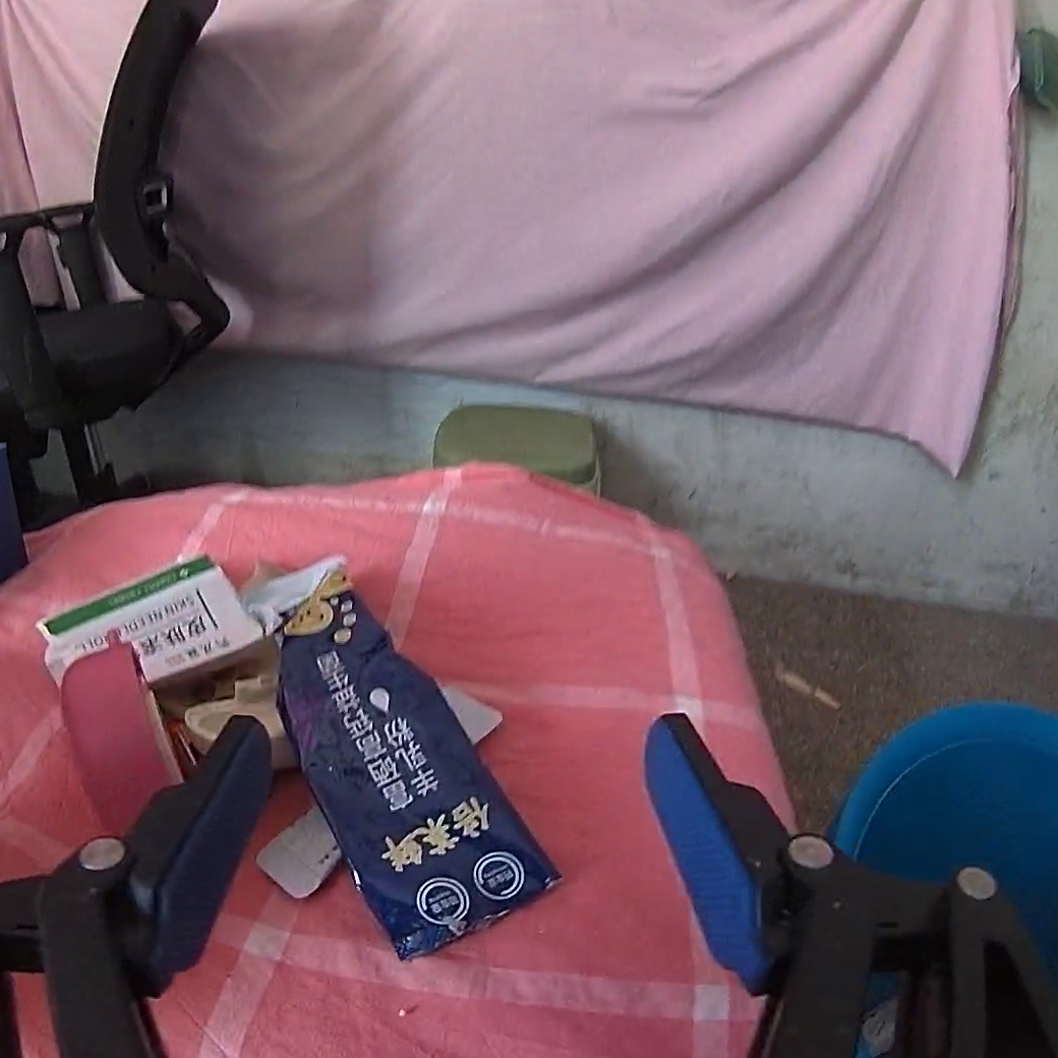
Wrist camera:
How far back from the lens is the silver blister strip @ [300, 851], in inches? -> ~5.9 in
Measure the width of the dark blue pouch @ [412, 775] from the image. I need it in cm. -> ~4.2 cm
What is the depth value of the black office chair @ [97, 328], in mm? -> ~748 mm
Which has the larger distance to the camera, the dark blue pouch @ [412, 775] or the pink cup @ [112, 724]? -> the dark blue pouch
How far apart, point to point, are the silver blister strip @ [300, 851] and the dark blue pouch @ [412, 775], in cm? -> ~3.8 cm
